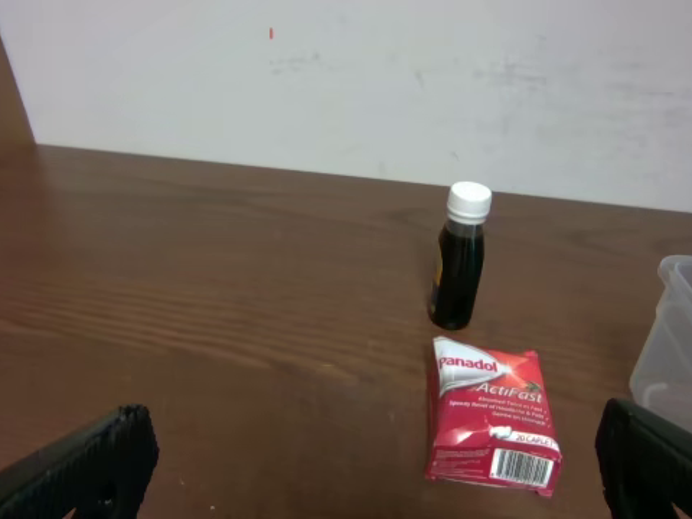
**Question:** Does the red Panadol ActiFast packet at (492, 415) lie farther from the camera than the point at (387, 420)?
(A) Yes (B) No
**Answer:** B

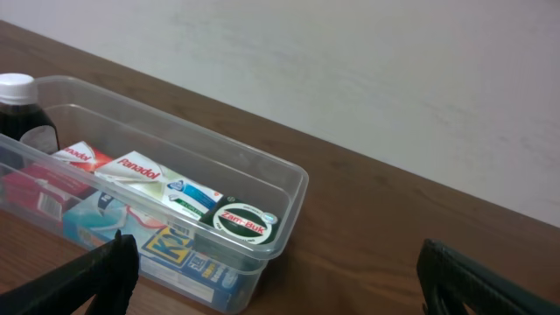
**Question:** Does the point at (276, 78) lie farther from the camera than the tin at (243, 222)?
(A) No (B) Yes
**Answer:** B

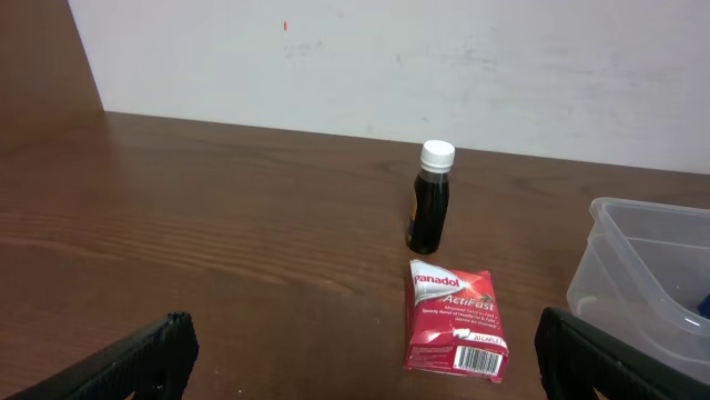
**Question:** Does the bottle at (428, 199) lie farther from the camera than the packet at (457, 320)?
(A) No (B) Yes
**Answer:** B

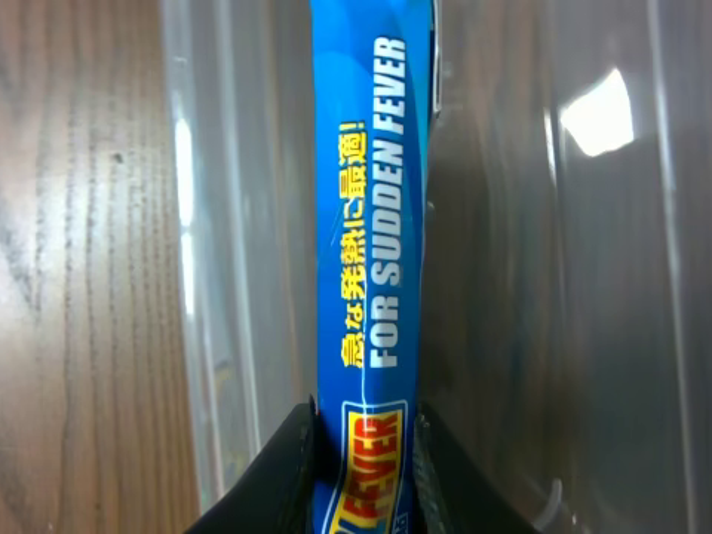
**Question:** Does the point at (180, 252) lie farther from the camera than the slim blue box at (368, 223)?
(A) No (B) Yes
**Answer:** B

